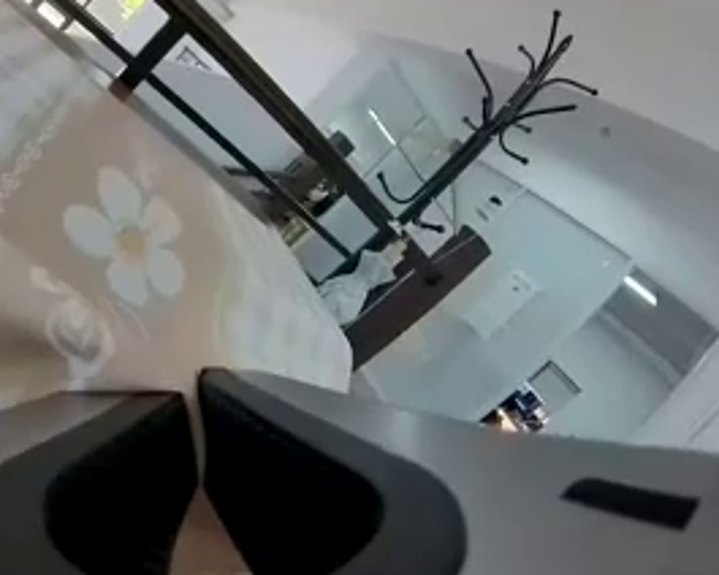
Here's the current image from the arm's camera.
Report the depth value at pixel (183,177). A rough figure will do.
Answer: Approximately 63cm.
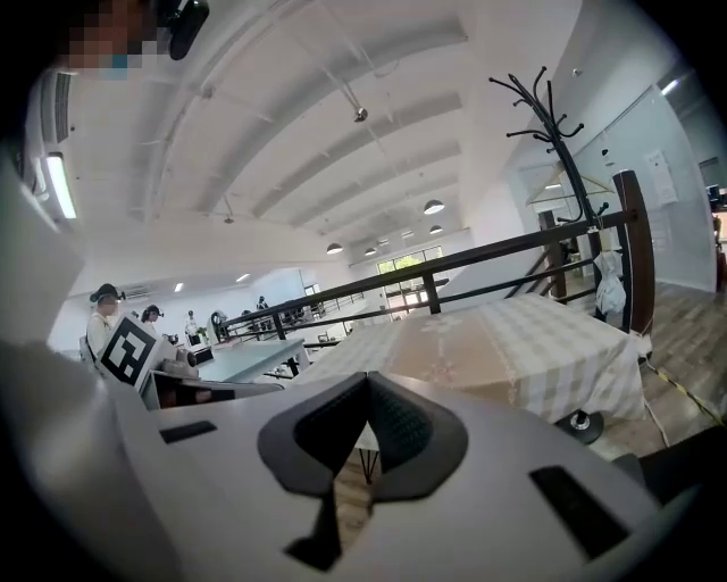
Report the depth value at pixel (327,362). A rough figure will do.
Answer: Approximately 64cm.
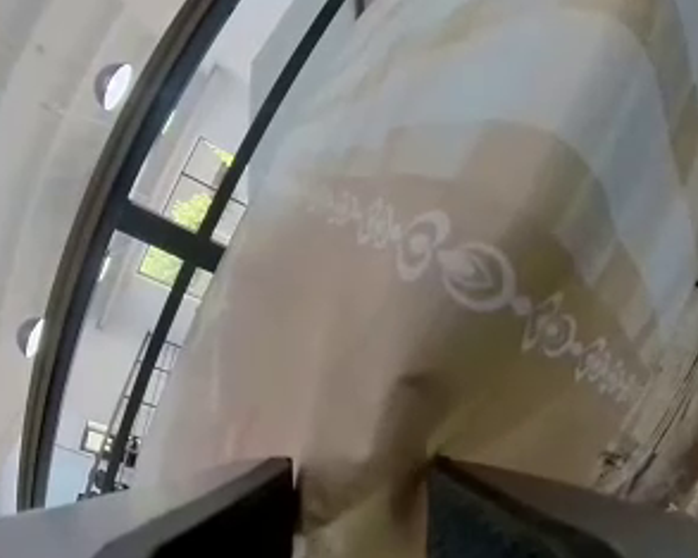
Report the depth value at pixel (136,230). A rough figure will do.
Answer: Approximately 63cm.
